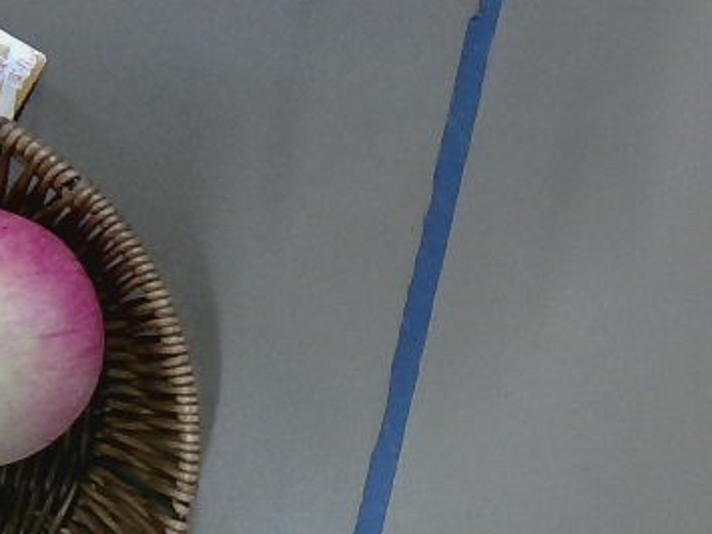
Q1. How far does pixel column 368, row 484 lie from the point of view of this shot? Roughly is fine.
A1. About 0.34 metres

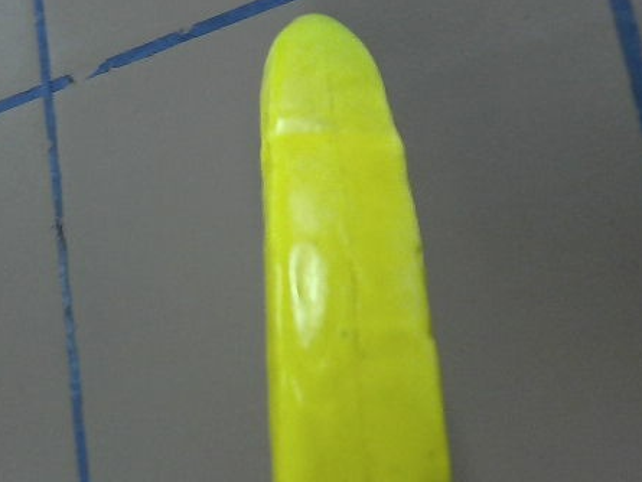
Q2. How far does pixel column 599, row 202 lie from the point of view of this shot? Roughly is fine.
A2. About 0.35 metres

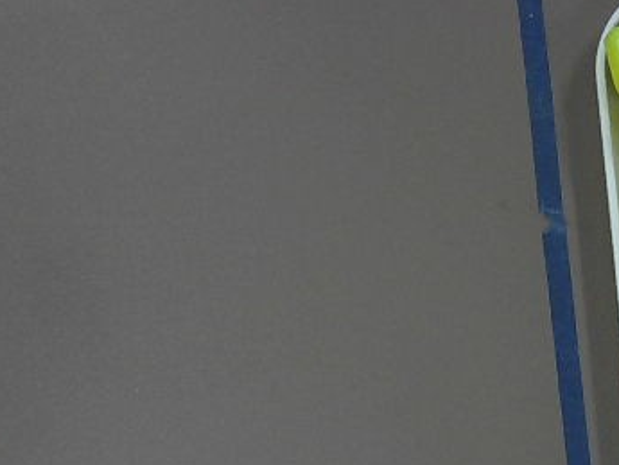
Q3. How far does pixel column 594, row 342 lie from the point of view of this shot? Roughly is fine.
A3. About 0.33 metres

